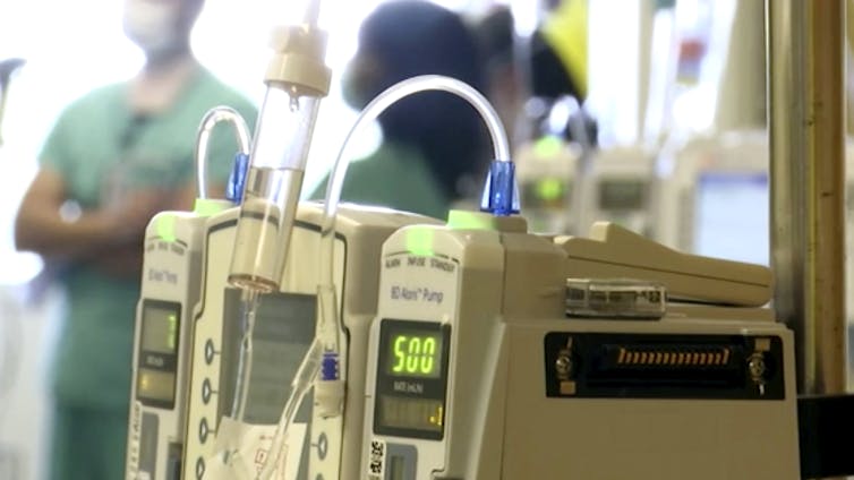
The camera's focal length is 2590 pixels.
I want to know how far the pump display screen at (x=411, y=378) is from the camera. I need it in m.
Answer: Looking through the camera, the pump display screen at (x=411, y=378) is about 1.444 m away.
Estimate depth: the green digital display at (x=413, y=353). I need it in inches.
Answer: The distance from the camera to the green digital display at (x=413, y=353) is 56.9 in.
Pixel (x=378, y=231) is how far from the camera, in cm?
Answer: Seen from the camera, pixel (x=378, y=231) lies at a depth of 149.2 cm.
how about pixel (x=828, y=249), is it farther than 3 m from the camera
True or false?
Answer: False
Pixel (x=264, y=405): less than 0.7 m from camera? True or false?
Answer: False
